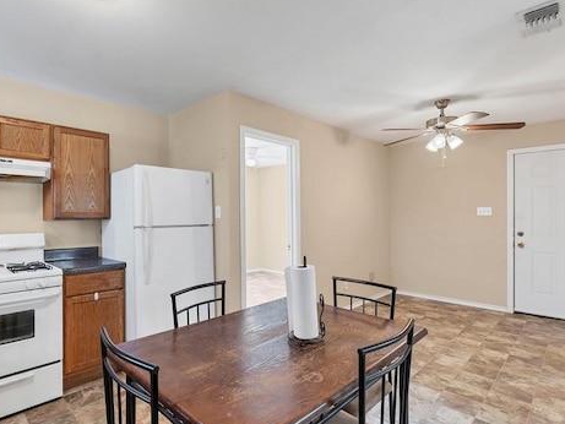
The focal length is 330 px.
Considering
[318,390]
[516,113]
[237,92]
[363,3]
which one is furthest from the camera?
[516,113]

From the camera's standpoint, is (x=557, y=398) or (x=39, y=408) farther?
(x=557, y=398)

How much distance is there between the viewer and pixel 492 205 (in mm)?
4868

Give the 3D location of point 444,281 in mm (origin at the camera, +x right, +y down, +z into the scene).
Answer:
(2328, 1023, 5238)

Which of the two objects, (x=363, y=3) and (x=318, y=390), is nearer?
(x=318, y=390)

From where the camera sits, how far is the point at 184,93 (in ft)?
9.93

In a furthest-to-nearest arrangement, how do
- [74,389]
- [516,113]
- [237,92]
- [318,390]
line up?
[516,113] > [237,92] > [74,389] > [318,390]

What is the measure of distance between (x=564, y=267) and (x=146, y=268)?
4.85 meters

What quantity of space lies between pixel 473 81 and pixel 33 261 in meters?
4.04

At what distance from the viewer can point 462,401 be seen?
2522 millimetres

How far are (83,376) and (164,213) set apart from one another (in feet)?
4.68

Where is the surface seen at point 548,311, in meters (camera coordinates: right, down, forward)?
(3.23, 1.24, 4.56)

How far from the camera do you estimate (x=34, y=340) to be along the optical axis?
82.3 inches

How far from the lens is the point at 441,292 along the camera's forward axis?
5262mm

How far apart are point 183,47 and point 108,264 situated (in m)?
1.79

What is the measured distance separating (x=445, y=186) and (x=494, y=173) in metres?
0.59

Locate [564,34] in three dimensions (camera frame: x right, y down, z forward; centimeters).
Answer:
(179, -115, 241)

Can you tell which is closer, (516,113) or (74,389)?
(74,389)

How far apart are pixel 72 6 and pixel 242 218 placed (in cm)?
201

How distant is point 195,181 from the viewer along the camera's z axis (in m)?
3.00

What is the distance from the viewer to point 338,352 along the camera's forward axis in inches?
55.1

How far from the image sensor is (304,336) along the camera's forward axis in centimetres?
147

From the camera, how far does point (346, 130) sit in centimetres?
468
